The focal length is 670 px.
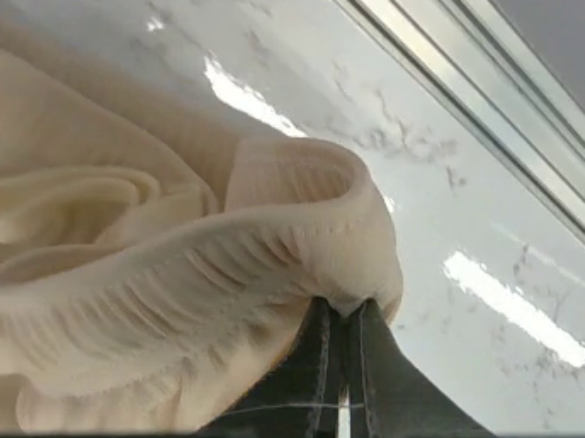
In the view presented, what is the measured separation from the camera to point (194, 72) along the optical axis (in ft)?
0.723

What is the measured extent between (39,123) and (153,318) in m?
0.082

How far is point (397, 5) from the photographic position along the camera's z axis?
255 mm

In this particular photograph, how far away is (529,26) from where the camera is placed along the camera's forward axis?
29.9 centimetres

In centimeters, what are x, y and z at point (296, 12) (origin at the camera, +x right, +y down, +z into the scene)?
(0.2, -6.9, 22.3)

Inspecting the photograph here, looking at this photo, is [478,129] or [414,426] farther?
[478,129]

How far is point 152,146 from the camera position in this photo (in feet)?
0.657

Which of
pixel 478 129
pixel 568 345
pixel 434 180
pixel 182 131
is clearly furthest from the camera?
pixel 568 345

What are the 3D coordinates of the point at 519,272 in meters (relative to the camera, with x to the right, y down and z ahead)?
(0.104, 0.025, 0.297)

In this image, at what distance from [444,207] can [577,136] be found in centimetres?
12.3

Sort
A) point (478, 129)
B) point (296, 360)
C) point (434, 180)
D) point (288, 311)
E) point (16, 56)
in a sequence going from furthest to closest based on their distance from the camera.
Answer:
point (478, 129) > point (434, 180) > point (16, 56) > point (288, 311) > point (296, 360)

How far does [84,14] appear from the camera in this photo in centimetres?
20.5

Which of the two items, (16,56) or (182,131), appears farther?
(182,131)

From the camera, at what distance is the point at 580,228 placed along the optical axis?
33.0 cm

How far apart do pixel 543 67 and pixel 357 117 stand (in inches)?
5.16

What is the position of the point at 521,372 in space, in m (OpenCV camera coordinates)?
(0.114, 0.077, 0.322)

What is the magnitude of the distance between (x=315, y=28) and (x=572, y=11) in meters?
0.118

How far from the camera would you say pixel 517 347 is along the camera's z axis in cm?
31.5

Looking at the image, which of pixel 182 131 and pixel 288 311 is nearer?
pixel 288 311

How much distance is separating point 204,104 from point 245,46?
23 mm

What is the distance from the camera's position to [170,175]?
0.664 feet

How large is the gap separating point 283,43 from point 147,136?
0.191 ft

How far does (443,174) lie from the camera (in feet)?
0.867
